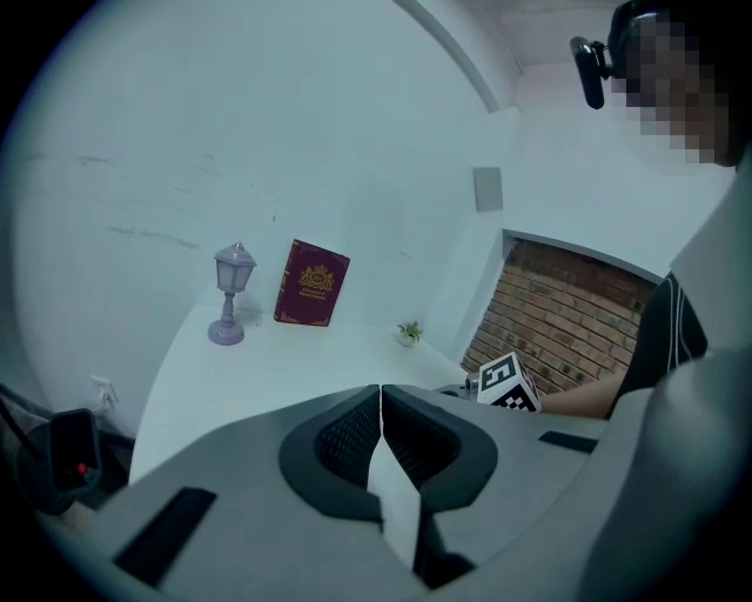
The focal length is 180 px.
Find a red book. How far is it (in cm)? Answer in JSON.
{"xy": [314, 271], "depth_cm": 45.1}
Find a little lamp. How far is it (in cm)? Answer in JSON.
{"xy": [236, 263], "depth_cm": 24.7}
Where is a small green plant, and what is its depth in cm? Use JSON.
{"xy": [408, 329], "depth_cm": 60.4}
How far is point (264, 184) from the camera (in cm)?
33.8
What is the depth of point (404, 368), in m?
0.474
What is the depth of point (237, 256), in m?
0.251
